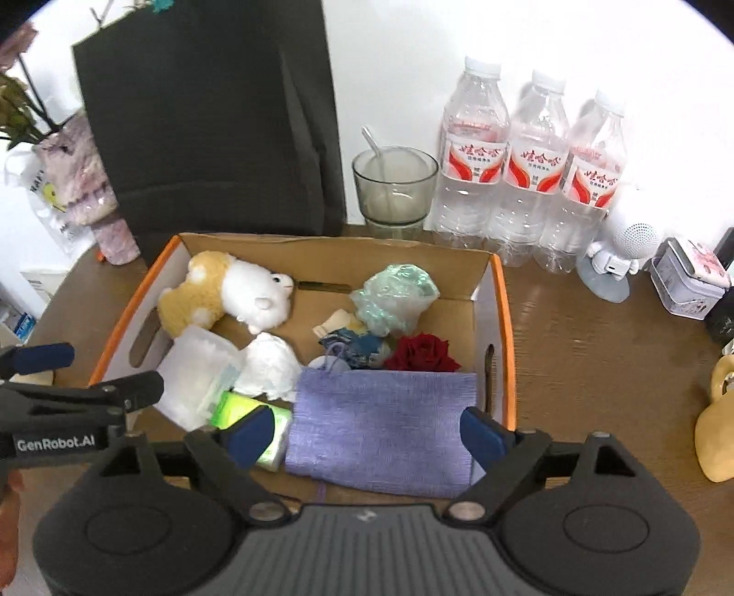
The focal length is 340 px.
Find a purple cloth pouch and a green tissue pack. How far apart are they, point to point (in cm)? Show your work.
Purple cloth pouch: at (386, 427), depth ≈ 24.6 cm
Green tissue pack: at (236, 406), depth ≈ 26.3 cm
Gap across the image ≈ 12.3 cm
Depth gap = 26.3 − 24.6 = 1.7 cm
Straight-line distance = √(gap across the image² + depth gap²) = √(12.3² + 1.7²) = 12.4 cm
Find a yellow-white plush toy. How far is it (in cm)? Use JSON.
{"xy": [230, 294], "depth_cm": 30.5}
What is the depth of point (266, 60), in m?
0.18
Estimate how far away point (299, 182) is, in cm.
26.4
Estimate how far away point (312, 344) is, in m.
0.32
